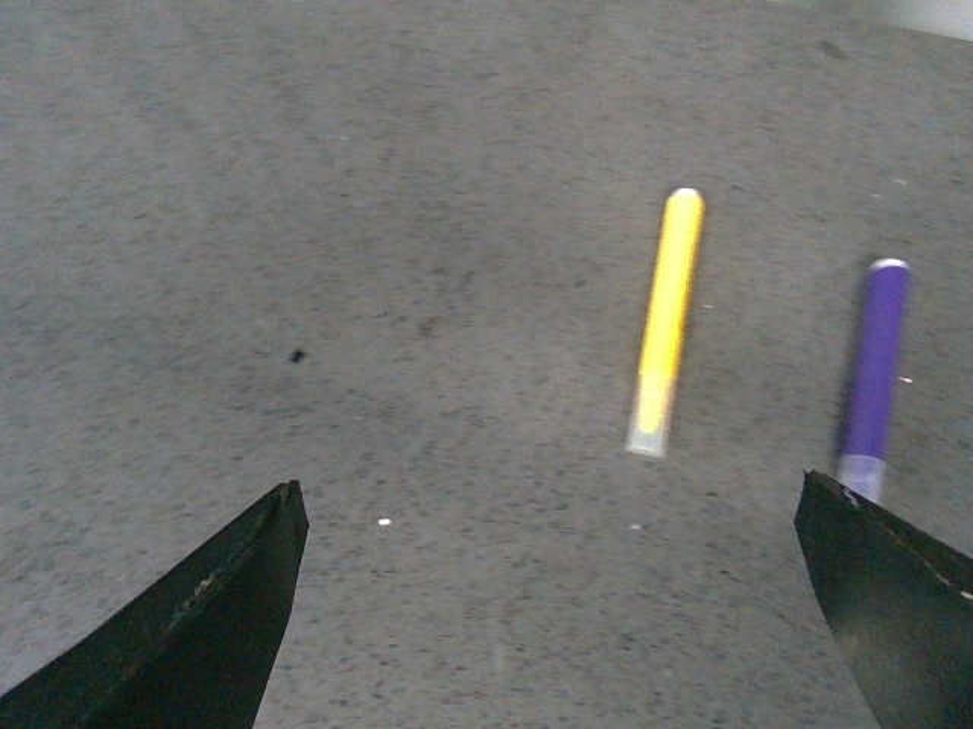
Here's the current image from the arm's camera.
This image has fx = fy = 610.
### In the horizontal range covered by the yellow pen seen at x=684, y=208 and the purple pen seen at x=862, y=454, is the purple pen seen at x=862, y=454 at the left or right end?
right

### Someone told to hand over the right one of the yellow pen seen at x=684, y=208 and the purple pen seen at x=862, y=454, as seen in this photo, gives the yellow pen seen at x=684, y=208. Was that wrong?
yes

